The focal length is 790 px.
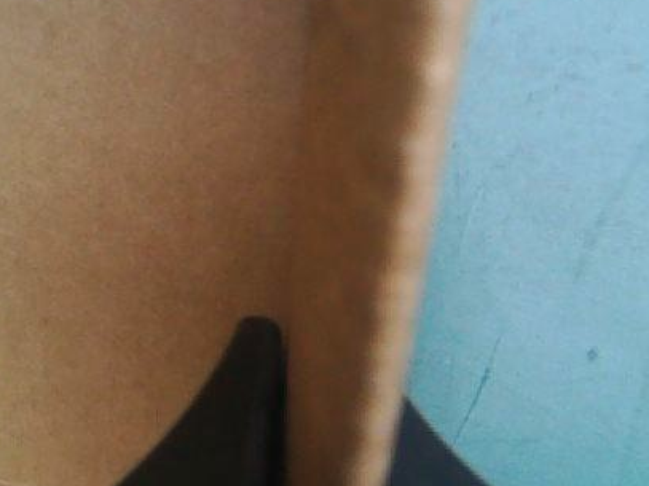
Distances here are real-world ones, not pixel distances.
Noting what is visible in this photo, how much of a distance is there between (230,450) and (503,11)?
0.772 feet

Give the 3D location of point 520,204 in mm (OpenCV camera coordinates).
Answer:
(70, -14, 284)

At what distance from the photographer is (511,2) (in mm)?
281

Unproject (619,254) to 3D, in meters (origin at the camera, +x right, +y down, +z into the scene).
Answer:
(0.103, 0.003, 0.284)

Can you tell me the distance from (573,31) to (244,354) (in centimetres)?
22.1

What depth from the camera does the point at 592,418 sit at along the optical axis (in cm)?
28.7

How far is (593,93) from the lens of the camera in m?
0.282

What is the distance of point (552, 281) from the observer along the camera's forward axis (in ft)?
0.934

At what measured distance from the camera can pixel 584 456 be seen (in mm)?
288

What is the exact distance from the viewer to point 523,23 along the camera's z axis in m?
0.281

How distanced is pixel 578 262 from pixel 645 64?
74mm

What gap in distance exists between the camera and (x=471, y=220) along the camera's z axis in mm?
285

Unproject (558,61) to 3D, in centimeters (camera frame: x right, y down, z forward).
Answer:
(8.4, -6.5, 28.1)

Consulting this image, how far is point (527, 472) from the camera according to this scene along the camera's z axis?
11.38 inches

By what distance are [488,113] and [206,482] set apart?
22.7cm

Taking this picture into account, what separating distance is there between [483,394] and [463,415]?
0.034 ft

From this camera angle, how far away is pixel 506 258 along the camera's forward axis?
28.5 cm

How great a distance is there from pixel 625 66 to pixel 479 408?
132mm
